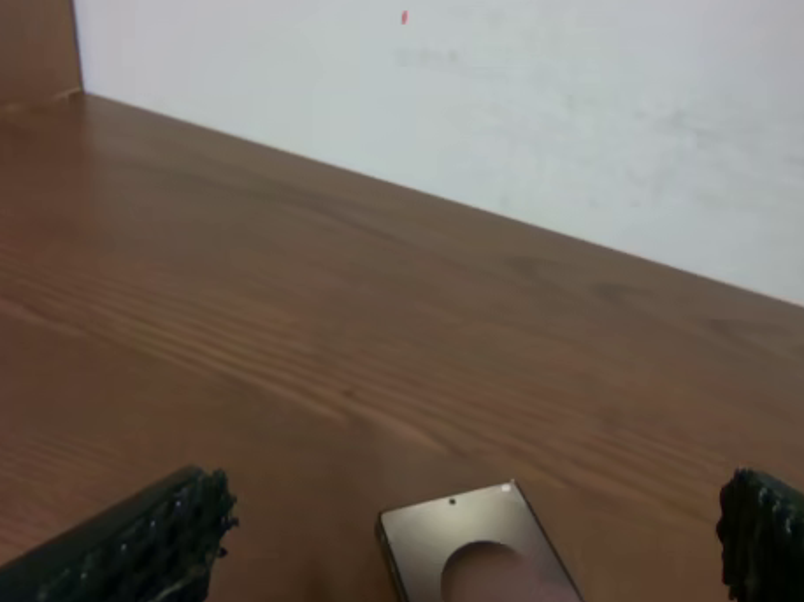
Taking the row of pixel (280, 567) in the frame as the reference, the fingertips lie above it.
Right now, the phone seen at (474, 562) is 7.5 inches from the gripper tips.
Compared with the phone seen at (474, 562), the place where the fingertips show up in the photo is higher.
